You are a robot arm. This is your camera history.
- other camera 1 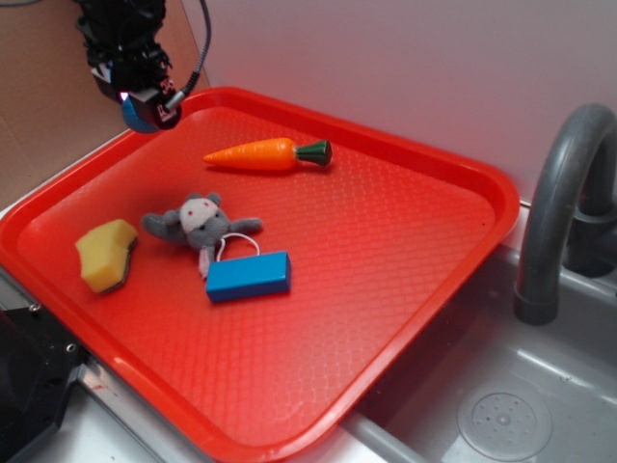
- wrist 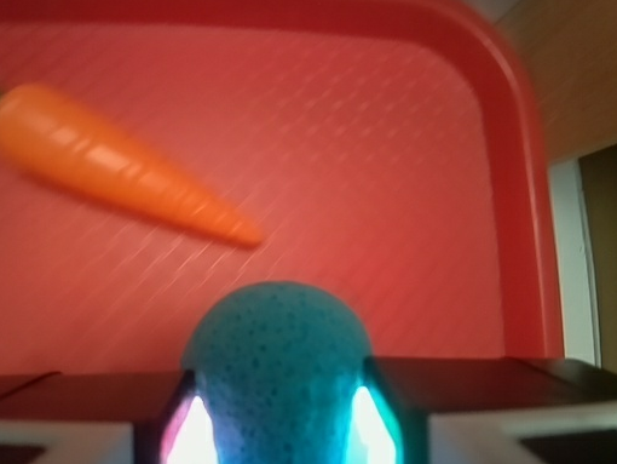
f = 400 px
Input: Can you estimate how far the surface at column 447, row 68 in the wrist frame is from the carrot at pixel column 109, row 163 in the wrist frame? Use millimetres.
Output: Around 158 millimetres.
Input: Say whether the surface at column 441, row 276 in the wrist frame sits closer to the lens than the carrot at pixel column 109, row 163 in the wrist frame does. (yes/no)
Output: No.
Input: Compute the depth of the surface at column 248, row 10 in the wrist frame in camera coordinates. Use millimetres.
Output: Around 167 millimetres.
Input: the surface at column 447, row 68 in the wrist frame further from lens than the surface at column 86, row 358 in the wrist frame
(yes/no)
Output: Yes.
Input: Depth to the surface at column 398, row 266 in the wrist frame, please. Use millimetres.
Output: Around 176 millimetres.
